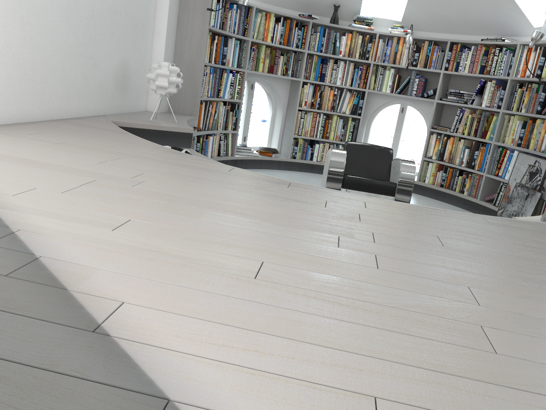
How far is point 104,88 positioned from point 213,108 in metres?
1.76

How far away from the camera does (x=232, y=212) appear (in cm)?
182

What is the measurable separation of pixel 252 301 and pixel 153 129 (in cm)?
311

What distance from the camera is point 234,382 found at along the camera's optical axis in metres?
0.82

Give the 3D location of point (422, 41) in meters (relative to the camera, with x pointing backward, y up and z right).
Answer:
(-6.52, 2.05, 2.06)

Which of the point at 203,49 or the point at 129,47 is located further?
the point at 203,49

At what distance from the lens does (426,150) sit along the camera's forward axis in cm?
639

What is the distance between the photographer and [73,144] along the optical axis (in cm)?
264

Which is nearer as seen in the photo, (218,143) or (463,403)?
(463,403)

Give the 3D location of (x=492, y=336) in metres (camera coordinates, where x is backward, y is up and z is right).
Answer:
(-1.14, -0.35, 0.53)

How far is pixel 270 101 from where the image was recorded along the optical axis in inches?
655

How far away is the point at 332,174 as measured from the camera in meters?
4.47

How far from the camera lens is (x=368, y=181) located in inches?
177

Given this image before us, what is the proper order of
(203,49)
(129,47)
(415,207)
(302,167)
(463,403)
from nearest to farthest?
(463,403), (415,207), (129,47), (203,49), (302,167)

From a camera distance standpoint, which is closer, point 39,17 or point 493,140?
point 39,17

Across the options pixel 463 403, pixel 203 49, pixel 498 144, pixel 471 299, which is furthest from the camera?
pixel 498 144

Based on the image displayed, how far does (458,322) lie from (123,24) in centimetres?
390

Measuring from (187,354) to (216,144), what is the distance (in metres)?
5.08

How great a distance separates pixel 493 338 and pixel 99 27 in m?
3.67

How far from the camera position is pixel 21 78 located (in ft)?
9.82

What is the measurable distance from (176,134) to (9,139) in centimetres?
168

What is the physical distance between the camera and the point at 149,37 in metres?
4.71

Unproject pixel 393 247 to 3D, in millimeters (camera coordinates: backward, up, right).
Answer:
(-1697, -205, 432)
